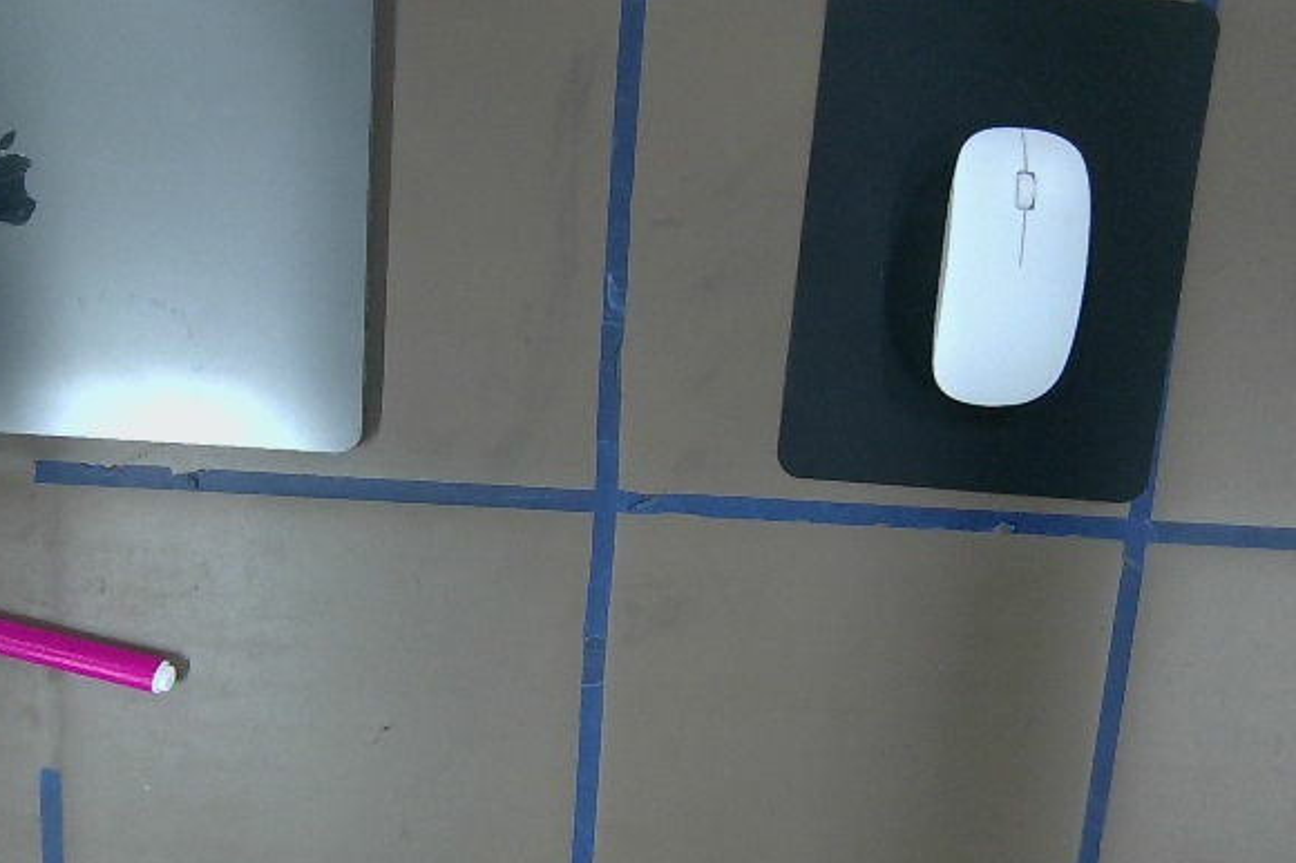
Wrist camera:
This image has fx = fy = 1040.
The width across the mouse works out to 60 mm.
Taking its longest dimension, the mouse measures about 112 mm.
In this image, the depth of the pen is roughly 459 mm.
